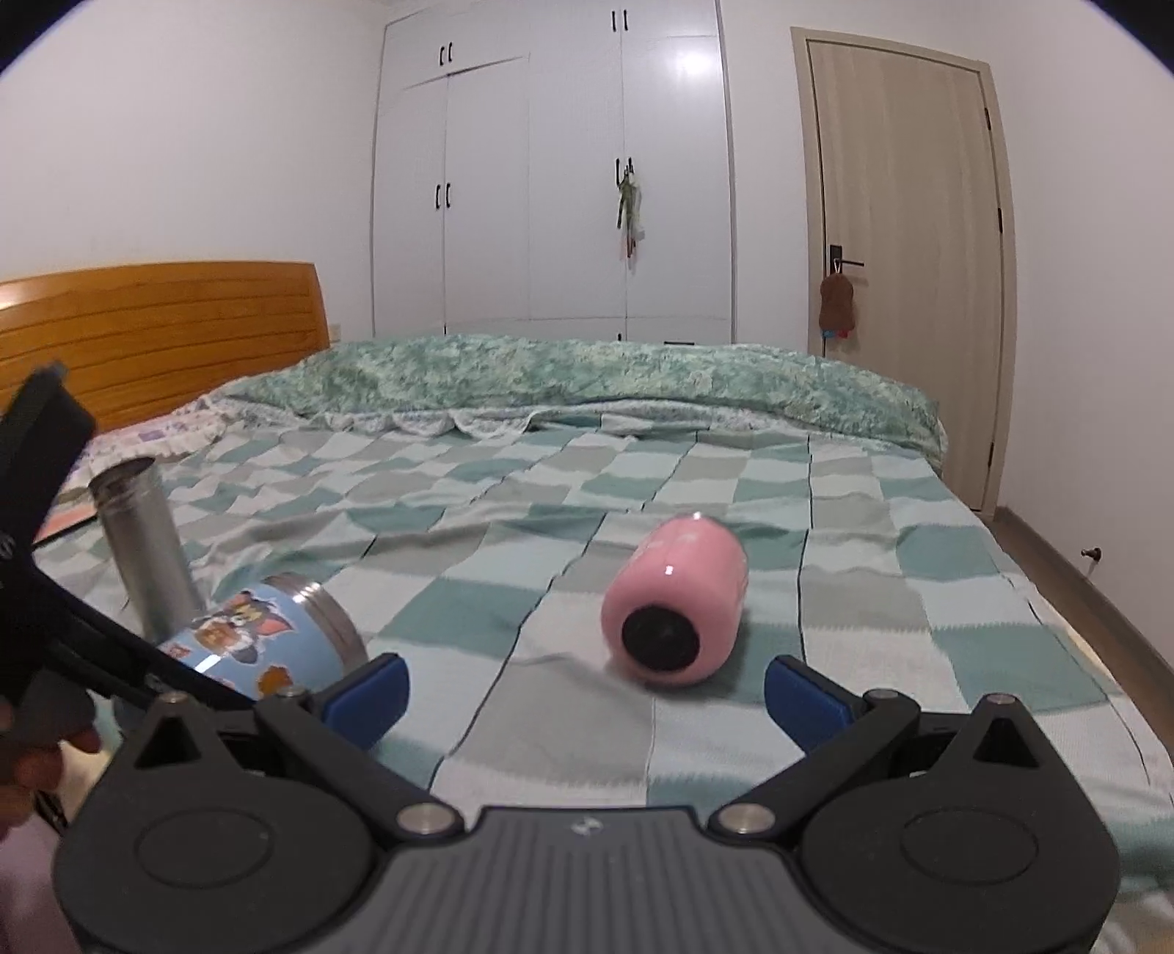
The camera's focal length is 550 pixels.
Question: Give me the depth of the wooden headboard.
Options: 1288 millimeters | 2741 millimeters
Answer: 1288 millimeters

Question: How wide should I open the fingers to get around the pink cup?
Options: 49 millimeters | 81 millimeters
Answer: 81 millimeters

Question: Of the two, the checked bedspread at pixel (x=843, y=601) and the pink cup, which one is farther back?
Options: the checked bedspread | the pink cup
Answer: the checked bedspread

